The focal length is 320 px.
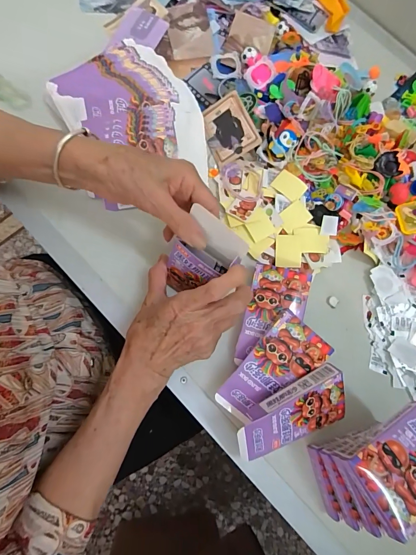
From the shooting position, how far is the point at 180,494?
88.7cm

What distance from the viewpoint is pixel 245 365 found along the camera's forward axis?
0.33 m

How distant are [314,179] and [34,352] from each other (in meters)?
0.38

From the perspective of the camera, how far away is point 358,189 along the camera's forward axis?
1.349 ft

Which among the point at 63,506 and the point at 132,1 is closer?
the point at 63,506

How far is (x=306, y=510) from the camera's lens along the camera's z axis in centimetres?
32.7

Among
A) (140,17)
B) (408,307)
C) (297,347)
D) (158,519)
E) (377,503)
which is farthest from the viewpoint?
(158,519)

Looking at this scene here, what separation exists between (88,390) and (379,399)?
34.1 cm

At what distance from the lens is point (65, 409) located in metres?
0.34

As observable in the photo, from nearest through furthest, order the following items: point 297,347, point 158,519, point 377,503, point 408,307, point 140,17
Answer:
1. point 377,503
2. point 297,347
3. point 408,307
4. point 140,17
5. point 158,519

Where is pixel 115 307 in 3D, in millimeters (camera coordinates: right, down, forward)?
(-106, 35, 362)

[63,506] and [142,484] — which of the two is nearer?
[63,506]

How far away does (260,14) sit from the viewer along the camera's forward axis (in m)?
0.47

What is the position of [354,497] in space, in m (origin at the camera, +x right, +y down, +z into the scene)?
(0.133, 0.199, 0.286)

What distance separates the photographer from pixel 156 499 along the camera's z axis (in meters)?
0.87

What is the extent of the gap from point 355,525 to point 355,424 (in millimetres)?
97

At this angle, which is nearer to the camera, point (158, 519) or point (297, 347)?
point (297, 347)

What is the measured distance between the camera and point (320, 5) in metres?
0.50

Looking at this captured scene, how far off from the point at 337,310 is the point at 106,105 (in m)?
0.37

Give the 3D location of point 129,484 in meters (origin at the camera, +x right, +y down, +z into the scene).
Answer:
(-0.218, 0.576, 0.875)

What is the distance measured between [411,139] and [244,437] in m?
0.44

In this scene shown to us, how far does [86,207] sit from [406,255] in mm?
410

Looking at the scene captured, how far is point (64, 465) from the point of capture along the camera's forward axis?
0.29m
